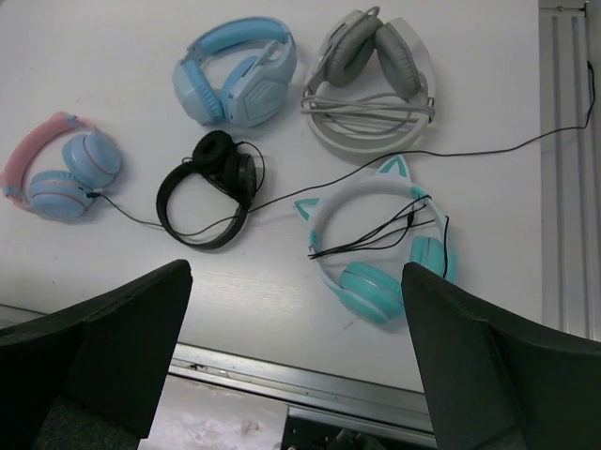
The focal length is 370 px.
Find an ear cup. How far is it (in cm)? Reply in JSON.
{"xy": [351, 55], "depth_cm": 53.8}
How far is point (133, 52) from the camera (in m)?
0.70
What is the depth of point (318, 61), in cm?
53.2
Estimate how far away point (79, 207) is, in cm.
56.0
